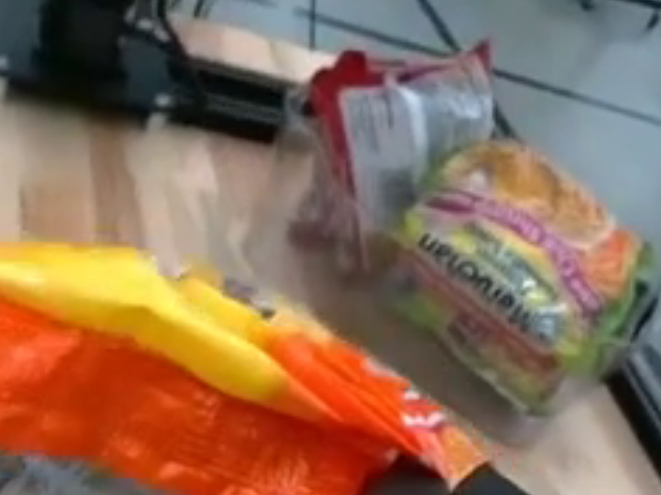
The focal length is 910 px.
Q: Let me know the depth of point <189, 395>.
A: 10.2cm
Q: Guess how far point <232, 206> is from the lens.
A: 63.2cm
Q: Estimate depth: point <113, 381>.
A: 10.2cm
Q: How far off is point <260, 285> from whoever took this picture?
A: 57.7cm
